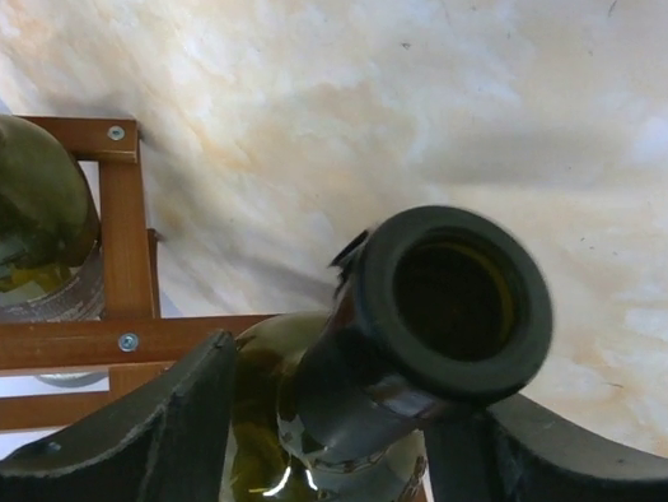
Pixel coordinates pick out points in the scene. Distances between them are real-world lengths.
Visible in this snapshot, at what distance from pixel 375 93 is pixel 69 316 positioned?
170mm

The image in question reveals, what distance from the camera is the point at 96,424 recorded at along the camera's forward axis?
0.082 m

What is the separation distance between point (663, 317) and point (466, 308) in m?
0.108

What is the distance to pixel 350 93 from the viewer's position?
17.2cm

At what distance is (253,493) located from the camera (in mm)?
142

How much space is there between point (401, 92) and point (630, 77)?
0.061 m

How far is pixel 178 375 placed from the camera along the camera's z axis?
10.6cm

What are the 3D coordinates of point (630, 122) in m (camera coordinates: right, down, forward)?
(0.067, -0.029, 0.125)

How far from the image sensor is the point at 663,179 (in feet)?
0.426

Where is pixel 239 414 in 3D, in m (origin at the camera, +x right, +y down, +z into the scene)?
(-0.025, 0.044, 0.145)

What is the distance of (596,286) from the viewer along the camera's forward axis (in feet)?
0.547

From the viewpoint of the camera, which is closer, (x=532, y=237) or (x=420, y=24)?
(x=420, y=24)

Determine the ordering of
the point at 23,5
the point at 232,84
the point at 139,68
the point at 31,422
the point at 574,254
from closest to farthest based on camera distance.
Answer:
the point at 574,254
the point at 232,84
the point at 139,68
the point at 23,5
the point at 31,422

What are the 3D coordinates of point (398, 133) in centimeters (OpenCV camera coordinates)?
(2.0, -3.6, 17.1)

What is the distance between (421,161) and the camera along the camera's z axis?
6.86 inches

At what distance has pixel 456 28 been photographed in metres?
0.135

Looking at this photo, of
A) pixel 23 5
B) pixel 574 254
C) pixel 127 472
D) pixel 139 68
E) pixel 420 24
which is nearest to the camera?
pixel 127 472

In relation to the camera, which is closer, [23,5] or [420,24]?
[420,24]

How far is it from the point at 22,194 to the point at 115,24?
7.9 centimetres

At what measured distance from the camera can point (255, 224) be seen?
27.7cm

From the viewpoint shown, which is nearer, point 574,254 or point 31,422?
point 574,254

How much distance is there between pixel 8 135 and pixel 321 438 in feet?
0.532

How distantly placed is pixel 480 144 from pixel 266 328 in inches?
3.19
